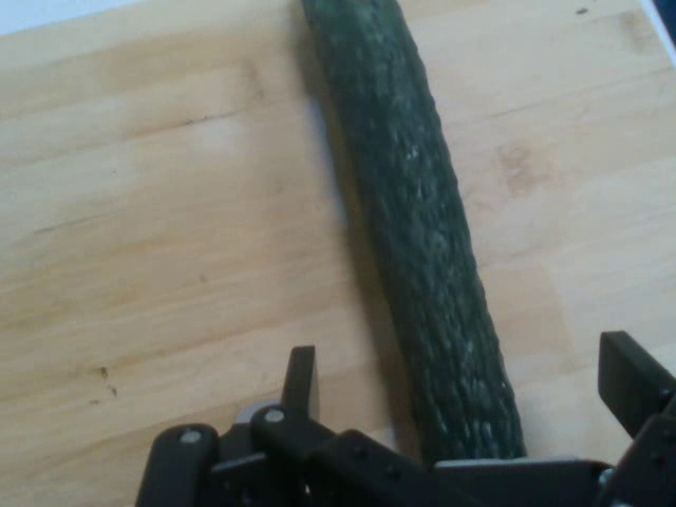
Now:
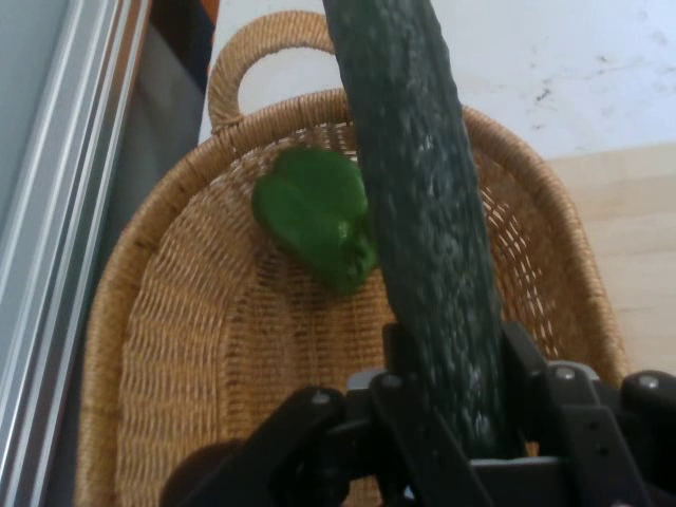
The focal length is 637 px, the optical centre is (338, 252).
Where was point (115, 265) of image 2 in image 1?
out of view
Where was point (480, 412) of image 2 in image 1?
moved
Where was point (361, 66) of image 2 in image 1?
moved
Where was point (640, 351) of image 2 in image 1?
[52, 286]
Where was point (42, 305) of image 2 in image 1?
out of view
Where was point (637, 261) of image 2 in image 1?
[54, 168]
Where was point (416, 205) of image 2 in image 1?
moved
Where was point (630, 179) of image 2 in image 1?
[53, 62]
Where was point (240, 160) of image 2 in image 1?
out of view
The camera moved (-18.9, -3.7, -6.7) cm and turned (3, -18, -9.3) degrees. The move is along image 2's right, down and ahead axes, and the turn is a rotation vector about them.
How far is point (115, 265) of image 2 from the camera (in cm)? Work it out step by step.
In image 1: out of view, so can't triangulate
Depth ≈ 35.9 cm
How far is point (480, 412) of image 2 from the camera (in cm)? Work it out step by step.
In image 1: it moved, so can't triangulate
Depth ≈ 15.4 cm
